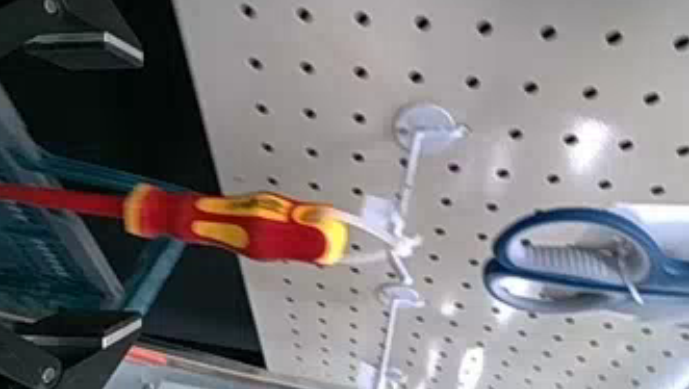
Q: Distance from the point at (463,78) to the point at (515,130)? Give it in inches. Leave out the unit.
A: 2
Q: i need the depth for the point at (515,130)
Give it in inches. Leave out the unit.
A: 10
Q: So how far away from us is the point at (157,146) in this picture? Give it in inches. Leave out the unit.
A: 13
